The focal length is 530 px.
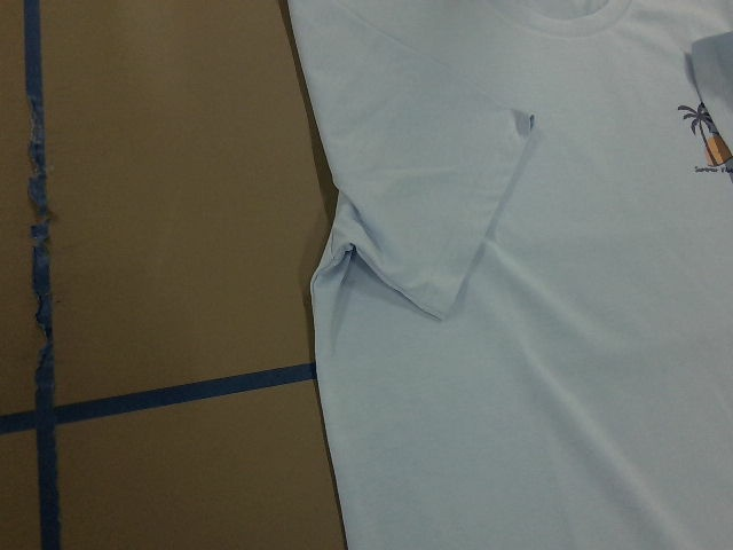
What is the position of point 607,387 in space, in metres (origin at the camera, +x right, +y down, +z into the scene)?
(0.163, 0.074, 0.361)

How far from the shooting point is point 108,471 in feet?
0.941

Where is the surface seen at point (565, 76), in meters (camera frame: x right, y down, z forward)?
(0.164, -0.167, 0.440)

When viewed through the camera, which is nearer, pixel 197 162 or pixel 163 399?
pixel 163 399

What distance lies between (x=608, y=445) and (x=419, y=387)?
0.434 ft

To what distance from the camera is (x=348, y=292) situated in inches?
13.48

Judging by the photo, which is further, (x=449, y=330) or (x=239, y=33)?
(x=239, y=33)

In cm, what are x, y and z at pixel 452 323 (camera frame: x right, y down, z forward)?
(5.6, 3.0, 35.0)

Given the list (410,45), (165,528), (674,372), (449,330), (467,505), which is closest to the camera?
(165,528)

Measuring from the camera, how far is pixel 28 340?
29.8cm

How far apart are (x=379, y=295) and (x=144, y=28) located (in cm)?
24.9

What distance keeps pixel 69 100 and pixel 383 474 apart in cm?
30.9

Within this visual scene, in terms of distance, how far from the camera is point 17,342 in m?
0.297

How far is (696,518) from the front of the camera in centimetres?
34.6

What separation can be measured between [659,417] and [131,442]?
0.337 meters

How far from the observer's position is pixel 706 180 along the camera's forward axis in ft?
1.433

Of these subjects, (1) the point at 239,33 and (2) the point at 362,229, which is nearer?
(2) the point at 362,229

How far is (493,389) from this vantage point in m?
0.342

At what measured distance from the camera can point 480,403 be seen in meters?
0.337

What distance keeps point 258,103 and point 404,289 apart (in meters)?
0.166

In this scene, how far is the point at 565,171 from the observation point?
0.410 meters

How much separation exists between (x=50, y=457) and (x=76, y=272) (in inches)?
4.11

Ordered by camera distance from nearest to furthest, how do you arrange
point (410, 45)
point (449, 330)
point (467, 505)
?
point (467, 505) < point (449, 330) < point (410, 45)
